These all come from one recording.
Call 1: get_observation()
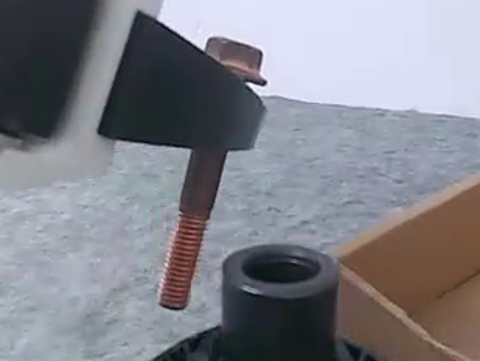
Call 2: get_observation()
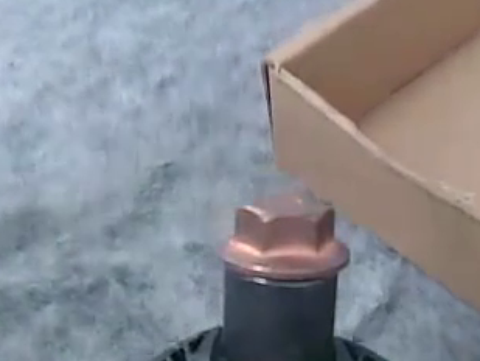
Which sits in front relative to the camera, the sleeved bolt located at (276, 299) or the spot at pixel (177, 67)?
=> the sleeved bolt located at (276, 299)
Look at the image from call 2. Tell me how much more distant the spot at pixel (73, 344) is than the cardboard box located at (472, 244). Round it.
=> 4 cm
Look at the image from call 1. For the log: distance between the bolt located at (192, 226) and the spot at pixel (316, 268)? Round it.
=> 8 cm
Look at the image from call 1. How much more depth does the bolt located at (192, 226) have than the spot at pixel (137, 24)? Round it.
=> 6 cm
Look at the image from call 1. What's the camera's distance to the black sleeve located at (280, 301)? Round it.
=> 10 cm
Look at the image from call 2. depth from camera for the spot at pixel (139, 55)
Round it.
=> 29 cm
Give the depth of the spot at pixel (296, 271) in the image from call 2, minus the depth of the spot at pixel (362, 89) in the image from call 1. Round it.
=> -39 cm
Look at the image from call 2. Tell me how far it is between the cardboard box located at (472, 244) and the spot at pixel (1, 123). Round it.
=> 19 cm
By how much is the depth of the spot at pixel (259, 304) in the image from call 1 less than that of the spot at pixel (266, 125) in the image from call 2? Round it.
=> 14 cm
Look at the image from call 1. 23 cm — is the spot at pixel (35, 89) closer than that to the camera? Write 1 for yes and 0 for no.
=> 1
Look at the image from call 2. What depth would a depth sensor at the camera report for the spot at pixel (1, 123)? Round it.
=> 27 cm
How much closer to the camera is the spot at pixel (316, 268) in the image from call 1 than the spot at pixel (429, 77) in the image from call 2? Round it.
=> 13 cm
